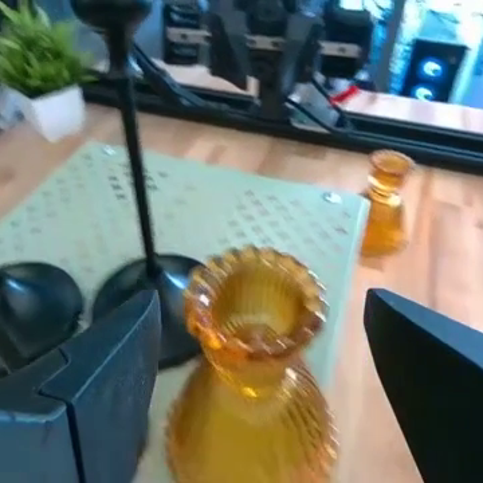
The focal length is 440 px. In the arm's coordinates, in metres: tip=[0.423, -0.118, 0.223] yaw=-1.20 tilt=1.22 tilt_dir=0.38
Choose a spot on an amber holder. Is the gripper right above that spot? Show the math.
Amber holder: pixel (247, 356)
Going straight down, the gripper lands at: (271, 339)
Gap right in the image ≈ -0.007 m
Gap up in the image ≈ -0.006 m
Image right, in the arm's axes = (cos(yaw), sin(yaw)) = (cos(-1.20), sin(-1.20)) = (0.362, -0.932)
Image up, in the arm's axes = (-sin(yaw), cos(yaw)) = (0.932, 0.362)
Move = gap right × image right + gap up × image up = -0.007 × (0.362, -0.932) + (-0.006) × (0.932, 0.362) = (-0.008, 0.004) m
New position = tip + move = (0.423, -0.118) + (-0.008, 0.004) = (0.415, -0.114) m
Distance to move = √((-0.008)² + 0.004²) = 0.009 m
Lined up (within 0.02 m)? 0.009 < 0.02, so yes
